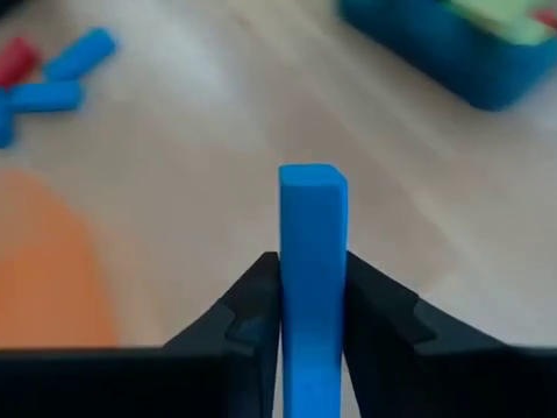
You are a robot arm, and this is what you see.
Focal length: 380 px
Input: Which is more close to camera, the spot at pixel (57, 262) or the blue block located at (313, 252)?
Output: the blue block located at (313, 252)
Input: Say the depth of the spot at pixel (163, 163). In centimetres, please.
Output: 30.8 cm
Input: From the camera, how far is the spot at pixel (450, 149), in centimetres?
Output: 25.5 cm
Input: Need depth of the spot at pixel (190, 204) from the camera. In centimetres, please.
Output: 28.8 cm
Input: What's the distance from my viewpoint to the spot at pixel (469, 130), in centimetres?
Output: 25.7 cm
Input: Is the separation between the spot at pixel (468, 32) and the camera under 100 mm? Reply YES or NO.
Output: NO
